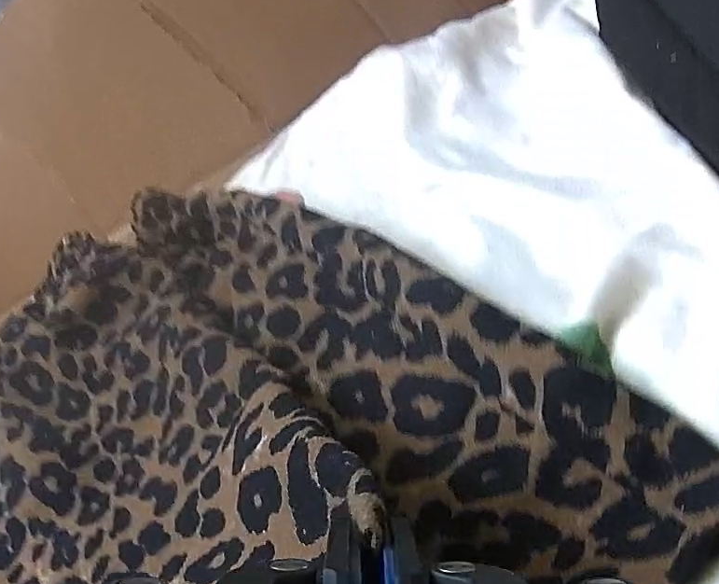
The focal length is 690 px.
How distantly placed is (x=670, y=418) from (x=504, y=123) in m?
0.182

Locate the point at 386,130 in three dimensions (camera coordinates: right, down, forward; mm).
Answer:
(13, -83, 351)

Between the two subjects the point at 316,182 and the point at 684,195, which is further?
the point at 316,182

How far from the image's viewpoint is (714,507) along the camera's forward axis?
0.506 feet

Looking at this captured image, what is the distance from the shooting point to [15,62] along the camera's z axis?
502 millimetres

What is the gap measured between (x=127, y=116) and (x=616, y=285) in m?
0.440

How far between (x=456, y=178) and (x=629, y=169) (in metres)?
0.081

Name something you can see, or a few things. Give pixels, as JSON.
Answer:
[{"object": "leopard garment", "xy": [213, 410]}]

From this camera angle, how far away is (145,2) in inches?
17.98

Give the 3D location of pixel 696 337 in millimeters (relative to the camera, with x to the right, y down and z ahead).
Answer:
(100, 11, 191)

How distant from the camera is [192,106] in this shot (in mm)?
524

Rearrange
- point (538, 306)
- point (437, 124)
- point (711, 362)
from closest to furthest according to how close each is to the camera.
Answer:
1. point (711, 362)
2. point (538, 306)
3. point (437, 124)

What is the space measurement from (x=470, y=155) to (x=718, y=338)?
0.520ft

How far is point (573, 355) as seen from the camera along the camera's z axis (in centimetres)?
20.3

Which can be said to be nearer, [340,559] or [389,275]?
[340,559]

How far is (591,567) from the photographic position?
0.552 feet

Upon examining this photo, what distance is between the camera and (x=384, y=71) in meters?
0.375

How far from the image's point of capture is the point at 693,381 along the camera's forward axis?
183mm
